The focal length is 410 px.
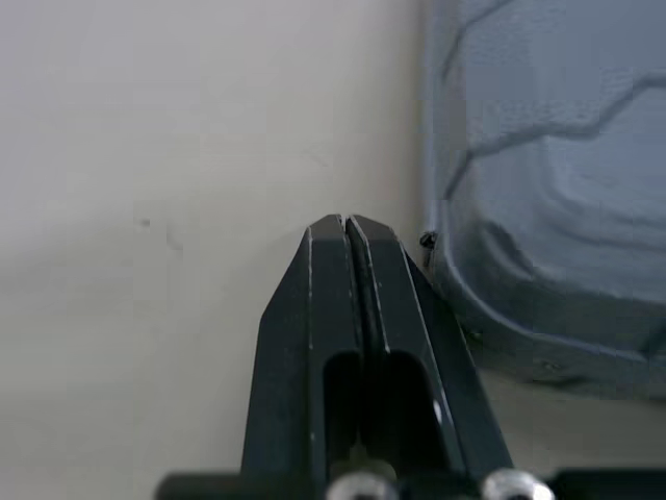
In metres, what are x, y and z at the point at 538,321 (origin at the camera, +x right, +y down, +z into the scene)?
(0.031, 0.011, 0.061)

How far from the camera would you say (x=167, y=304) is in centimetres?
9.9

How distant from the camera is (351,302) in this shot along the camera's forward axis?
0.206 ft

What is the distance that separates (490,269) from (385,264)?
0.65 inches

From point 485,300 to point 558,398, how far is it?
0.103 ft

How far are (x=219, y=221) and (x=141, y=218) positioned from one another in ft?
0.08

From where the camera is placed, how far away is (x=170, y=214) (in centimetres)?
11.4

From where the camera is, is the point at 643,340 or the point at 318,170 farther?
the point at 318,170

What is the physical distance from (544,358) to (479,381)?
0.02 meters

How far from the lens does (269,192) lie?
11.5 cm

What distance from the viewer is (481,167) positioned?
0.07 metres

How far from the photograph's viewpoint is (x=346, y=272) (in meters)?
0.07

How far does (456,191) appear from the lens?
0.230 feet

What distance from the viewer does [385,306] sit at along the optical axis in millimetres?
62

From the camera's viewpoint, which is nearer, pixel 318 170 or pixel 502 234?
pixel 502 234

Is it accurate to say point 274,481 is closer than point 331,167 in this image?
Yes

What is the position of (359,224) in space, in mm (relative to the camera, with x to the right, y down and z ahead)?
(5, -5, 81)

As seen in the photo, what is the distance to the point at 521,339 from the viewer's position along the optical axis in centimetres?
6.4

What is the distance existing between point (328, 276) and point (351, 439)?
2.6cm

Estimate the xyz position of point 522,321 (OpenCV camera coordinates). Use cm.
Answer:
(2.9, 1.1, 6.2)
